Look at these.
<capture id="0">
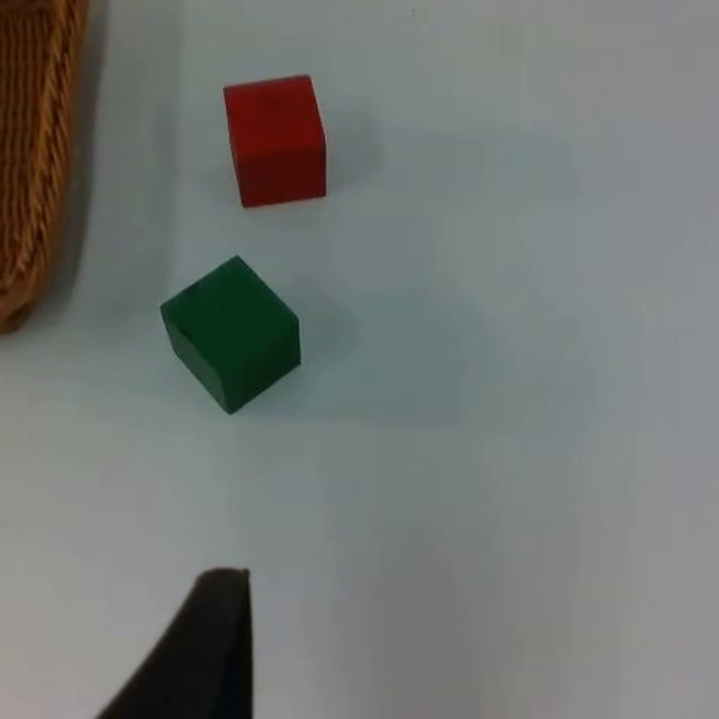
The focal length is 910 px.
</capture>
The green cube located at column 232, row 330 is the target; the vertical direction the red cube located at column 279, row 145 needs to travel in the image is down.
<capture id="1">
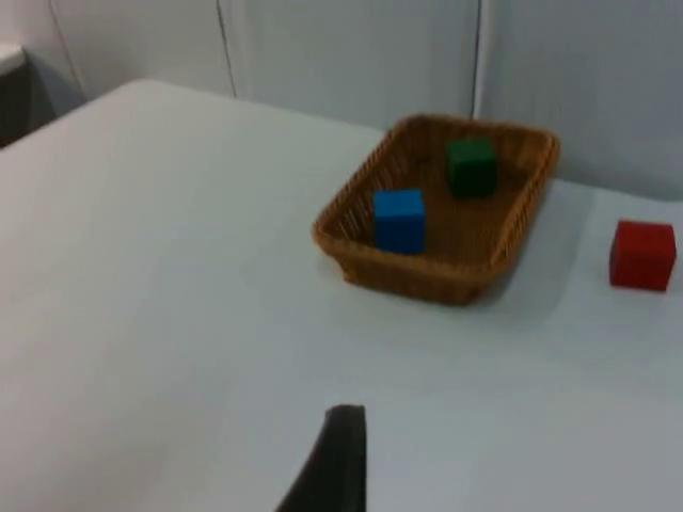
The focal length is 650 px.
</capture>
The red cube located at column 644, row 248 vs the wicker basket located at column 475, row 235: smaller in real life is the red cube.
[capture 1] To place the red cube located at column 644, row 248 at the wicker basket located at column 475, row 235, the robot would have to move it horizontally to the left in the image.
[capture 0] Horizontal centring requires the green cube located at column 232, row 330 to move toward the right.
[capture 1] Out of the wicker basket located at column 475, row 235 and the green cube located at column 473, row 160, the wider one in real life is the wicker basket.
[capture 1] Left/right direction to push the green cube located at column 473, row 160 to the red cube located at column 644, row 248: right.
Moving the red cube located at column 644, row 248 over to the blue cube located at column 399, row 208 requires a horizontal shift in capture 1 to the left.
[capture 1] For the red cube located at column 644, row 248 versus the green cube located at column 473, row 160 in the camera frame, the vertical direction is down.
